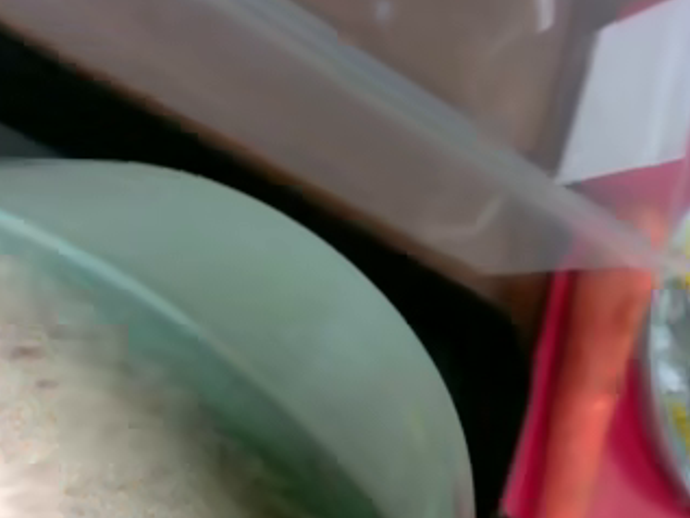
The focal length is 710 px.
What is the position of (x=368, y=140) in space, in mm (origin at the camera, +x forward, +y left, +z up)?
(208, -8, 34)

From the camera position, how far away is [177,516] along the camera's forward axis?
0.363ft

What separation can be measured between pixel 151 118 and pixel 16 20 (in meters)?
0.059

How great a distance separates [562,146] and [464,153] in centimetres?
12.5

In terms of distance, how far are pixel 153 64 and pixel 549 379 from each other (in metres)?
0.179

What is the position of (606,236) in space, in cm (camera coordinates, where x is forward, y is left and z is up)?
(18.9, -7.3, 0.7)

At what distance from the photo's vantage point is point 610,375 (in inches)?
10.41

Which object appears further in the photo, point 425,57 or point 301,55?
point 425,57

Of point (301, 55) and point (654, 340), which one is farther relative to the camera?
point (654, 340)

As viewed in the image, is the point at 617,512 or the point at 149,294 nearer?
the point at 149,294

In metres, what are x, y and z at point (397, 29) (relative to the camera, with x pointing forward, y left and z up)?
(0.283, -0.022, 0.090)

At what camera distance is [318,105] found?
0.653 feet

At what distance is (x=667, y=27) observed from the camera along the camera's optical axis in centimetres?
25.7

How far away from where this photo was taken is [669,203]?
0.216m

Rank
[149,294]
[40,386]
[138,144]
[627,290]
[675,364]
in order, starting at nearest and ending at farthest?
[149,294]
[40,386]
[138,144]
[627,290]
[675,364]

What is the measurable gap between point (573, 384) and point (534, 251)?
63 mm

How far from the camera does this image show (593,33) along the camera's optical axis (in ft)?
0.977

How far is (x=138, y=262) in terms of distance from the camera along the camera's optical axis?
0.236 ft

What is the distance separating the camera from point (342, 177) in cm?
25.6

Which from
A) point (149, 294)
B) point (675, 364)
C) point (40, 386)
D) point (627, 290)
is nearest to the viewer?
point (149, 294)

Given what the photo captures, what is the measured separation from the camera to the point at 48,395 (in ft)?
0.362

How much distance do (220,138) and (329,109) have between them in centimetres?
5.8

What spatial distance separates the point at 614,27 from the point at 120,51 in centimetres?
19.0
